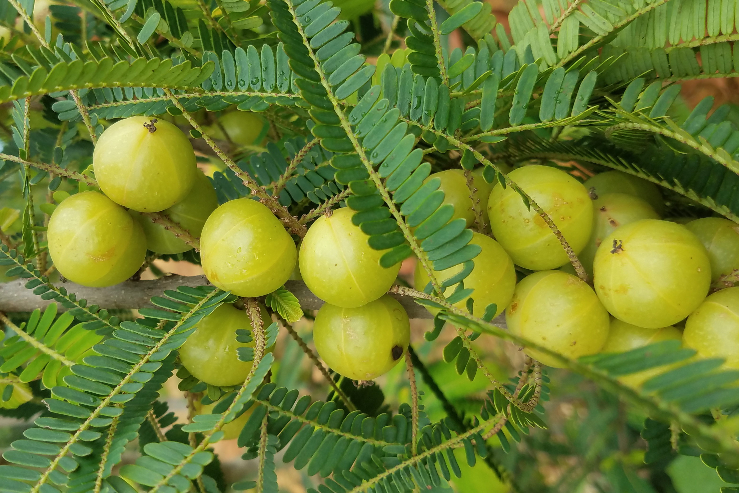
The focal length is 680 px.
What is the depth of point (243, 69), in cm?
19.5
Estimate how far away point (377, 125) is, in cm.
16.8
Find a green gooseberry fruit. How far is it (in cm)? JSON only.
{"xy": [652, 273], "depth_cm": 17.3}
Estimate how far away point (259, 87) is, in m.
0.196
